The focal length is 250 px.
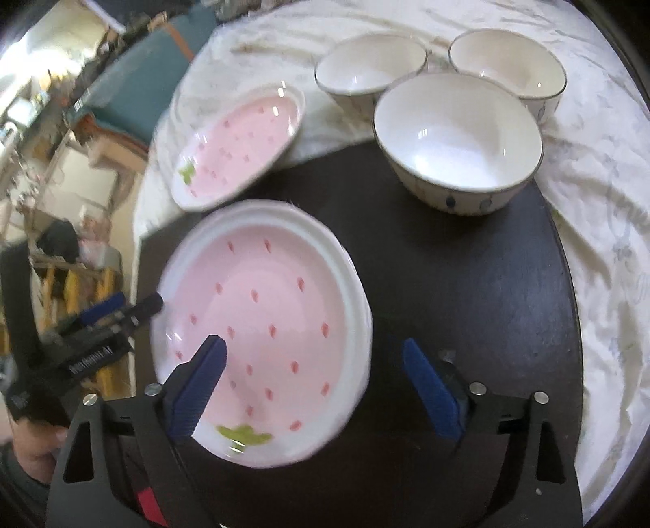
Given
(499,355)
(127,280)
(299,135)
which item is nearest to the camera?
(499,355)

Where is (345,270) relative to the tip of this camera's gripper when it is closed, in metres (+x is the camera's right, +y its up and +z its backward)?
(0.016, 0.036, -0.009)

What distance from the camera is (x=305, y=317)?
16.3cm

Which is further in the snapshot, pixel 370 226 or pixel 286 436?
pixel 370 226

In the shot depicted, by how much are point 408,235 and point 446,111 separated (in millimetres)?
106

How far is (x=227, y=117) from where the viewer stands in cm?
30.1

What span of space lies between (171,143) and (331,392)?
45.3 centimetres

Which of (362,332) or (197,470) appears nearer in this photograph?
(362,332)

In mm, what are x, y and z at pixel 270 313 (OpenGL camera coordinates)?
(-32, -32, -180)

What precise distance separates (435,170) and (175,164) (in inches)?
14.44

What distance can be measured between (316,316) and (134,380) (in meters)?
0.313

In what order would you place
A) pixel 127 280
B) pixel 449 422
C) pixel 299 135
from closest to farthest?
pixel 449 422 < pixel 299 135 < pixel 127 280

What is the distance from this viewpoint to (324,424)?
122 millimetres

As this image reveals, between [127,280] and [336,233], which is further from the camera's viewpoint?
[127,280]

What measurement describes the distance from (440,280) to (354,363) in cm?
8.1

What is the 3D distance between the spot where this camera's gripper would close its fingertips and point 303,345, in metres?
0.033

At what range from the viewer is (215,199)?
0.221m

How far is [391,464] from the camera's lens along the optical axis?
0.435 ft

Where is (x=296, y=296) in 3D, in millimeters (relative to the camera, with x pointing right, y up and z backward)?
(-12, -18, -171)

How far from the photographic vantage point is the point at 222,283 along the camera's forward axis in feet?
0.689

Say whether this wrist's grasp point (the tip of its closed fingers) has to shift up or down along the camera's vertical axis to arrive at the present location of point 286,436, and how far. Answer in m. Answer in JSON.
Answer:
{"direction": "down", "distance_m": 0.069}

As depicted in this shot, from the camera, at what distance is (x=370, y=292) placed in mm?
172

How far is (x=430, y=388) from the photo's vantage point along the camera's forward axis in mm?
78

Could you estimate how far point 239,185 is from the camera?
0.212 meters

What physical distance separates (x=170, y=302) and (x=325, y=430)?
17.4cm

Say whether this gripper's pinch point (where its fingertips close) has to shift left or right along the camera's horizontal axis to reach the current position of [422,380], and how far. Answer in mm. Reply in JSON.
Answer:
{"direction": "right", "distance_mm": 41}

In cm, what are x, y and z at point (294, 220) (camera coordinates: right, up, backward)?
(-1.3, 3.3, -16.2)
